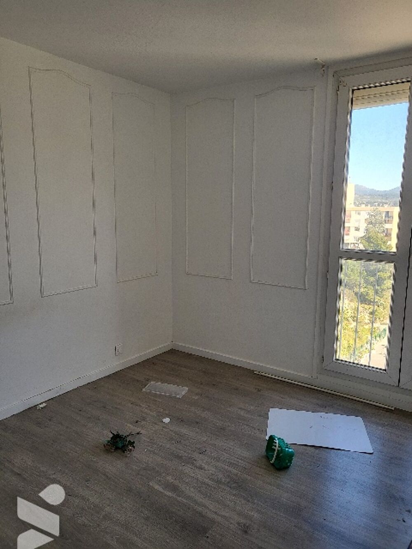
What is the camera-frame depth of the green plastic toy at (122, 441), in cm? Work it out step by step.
Opposite edges: (103, 444), (135, 445)
True size across the line of sight ≈ 18.9 cm
Apparent size = √((135 - 103)² + (445 - 444)²) = 32 px
Focal length ≈ 410 px
Depth = focal length · true size / apparent size = 410 · 18.9 / 32 = 242.2 cm
